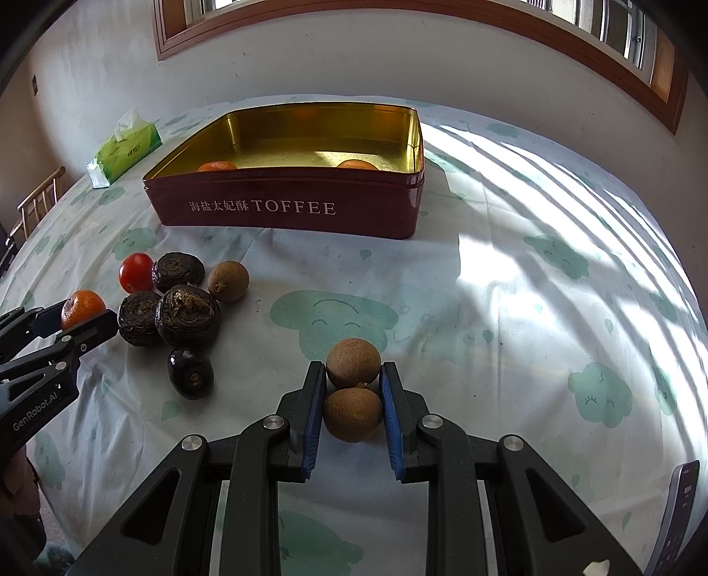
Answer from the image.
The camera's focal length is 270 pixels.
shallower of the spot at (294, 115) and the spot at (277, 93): the spot at (294, 115)
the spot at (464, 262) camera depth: 0.173 metres
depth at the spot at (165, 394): 0.119 metres
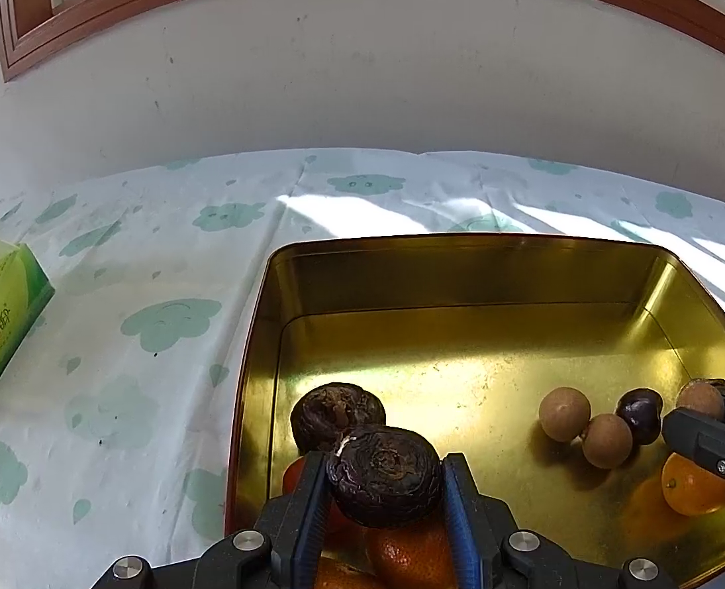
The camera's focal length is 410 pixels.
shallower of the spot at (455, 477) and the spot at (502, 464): the spot at (455, 477)
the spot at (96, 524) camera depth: 0.133 metres
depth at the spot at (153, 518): 0.138 metres
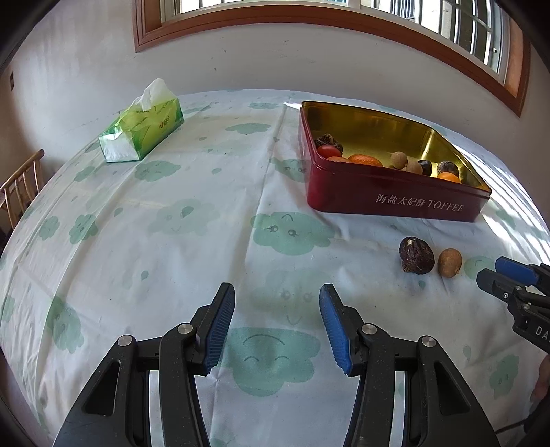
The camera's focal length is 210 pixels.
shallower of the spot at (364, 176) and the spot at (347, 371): the spot at (347, 371)
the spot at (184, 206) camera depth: 0.187 metres
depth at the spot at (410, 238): 0.141 metres
